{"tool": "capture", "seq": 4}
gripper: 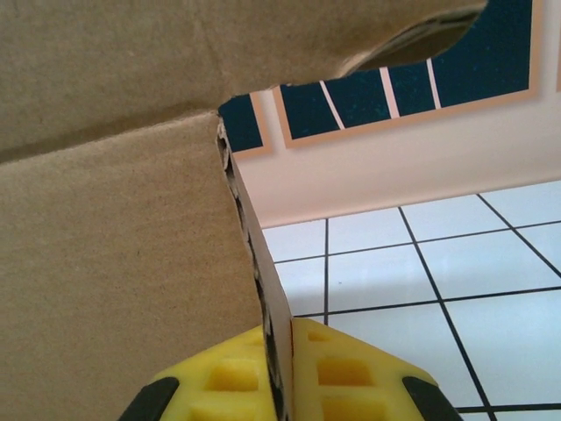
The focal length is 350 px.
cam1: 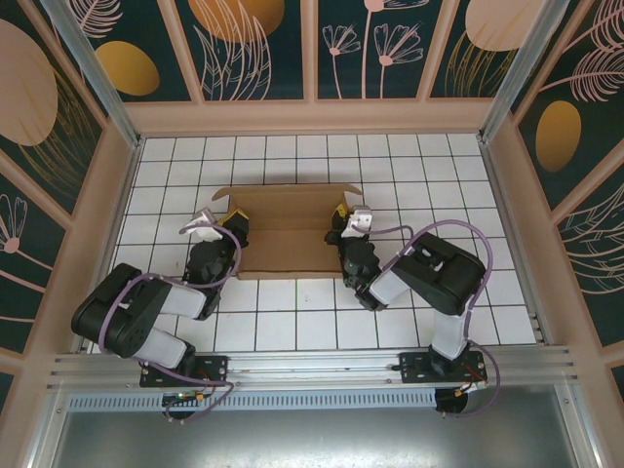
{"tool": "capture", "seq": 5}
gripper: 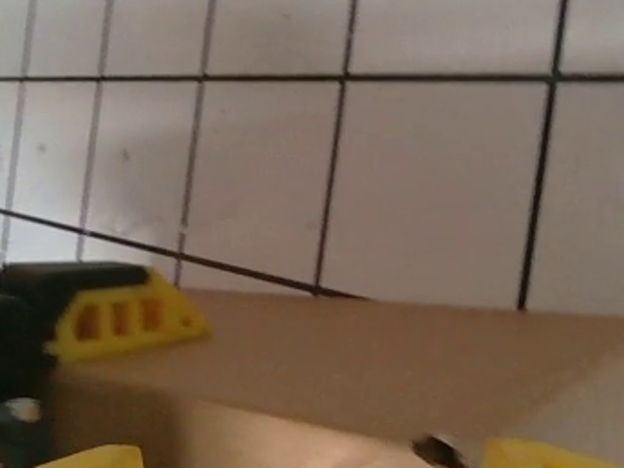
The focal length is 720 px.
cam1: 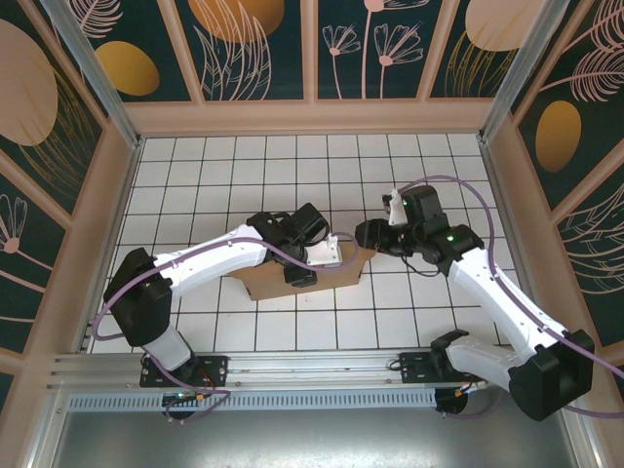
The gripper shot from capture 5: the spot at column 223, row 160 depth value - 15 in
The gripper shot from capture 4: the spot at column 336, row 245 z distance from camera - 17 in
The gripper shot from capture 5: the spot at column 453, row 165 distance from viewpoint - 12 in
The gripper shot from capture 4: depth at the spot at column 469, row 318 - 11 in
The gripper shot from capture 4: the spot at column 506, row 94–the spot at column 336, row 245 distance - 11 in
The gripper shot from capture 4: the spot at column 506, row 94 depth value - 17 in
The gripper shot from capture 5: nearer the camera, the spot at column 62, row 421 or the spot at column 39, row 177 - The spot at column 62, row 421
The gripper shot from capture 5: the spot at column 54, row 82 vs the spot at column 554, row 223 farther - The spot at column 54, row 82
